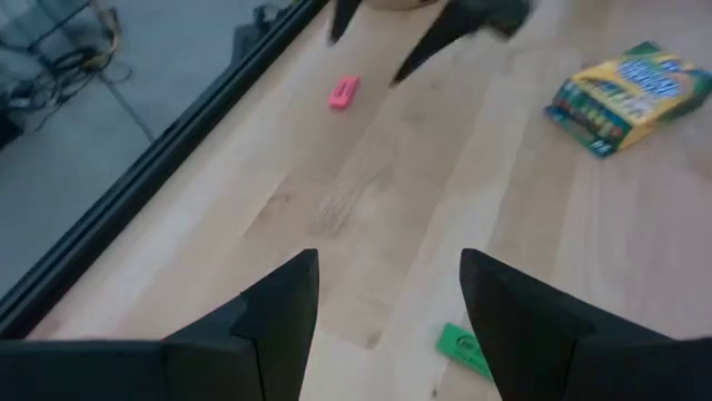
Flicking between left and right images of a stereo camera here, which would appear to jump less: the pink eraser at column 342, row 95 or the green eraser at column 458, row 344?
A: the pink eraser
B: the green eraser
A
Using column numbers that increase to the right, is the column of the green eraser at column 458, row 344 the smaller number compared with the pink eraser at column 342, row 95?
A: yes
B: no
B
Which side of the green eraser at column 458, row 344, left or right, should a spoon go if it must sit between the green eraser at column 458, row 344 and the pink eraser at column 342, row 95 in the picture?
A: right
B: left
B
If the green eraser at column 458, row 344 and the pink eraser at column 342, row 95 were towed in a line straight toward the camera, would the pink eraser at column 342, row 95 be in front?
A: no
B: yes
A
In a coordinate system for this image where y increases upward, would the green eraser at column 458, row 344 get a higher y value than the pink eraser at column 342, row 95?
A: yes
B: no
B
